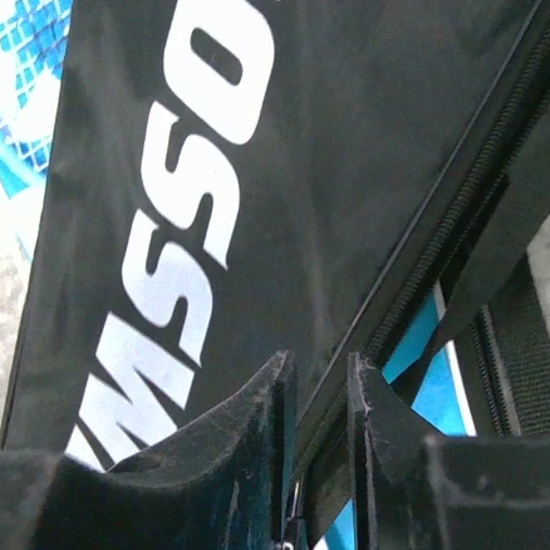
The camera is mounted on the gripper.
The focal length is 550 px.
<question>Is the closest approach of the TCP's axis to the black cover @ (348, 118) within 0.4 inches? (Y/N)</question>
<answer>N</answer>
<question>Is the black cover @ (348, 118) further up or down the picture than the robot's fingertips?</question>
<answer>up</answer>
